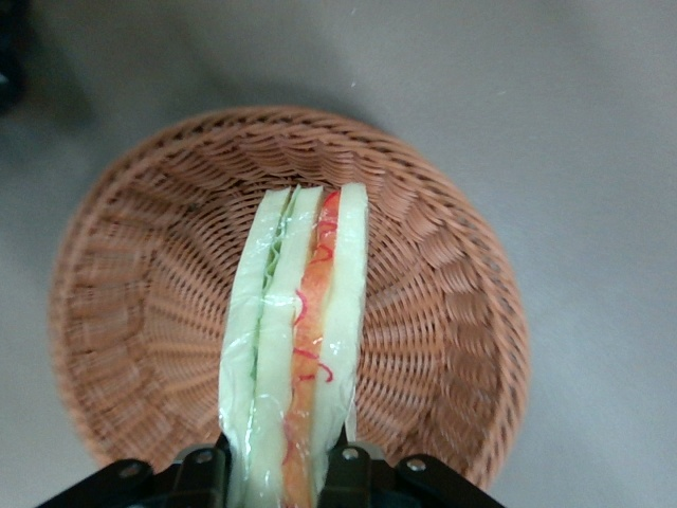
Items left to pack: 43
Which of these is closer to the viewer: the surface at (x=309, y=415) or the surface at (x=410, y=321)?
The surface at (x=309, y=415).

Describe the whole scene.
A round, brown woven basket sits on a plain grey surface. Above it, a black gripper reaching in from the bottom edge holds a sandwich in clear wrapping, with pale bread and layers of green and orange-red filling. A dark object is partly visible at the upper left edge.

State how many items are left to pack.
There are 43 items left to pack.

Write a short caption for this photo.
A gripper holds a wrapped sandwich over a round woven basket.

Estimate the distance that separates the surface at (x=410, y=321) and the wedge @ (x=297, y=350). In m, please. Round it.
0.15 meters.

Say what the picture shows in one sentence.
The picture shows a black gripper holding a plastic-wrapped sandwich above a brown wicker basket on a grey surface.

Which is farther out, the wedge @ (x=297, y=350) or the surface at (x=546, y=142)?
The surface at (x=546, y=142).

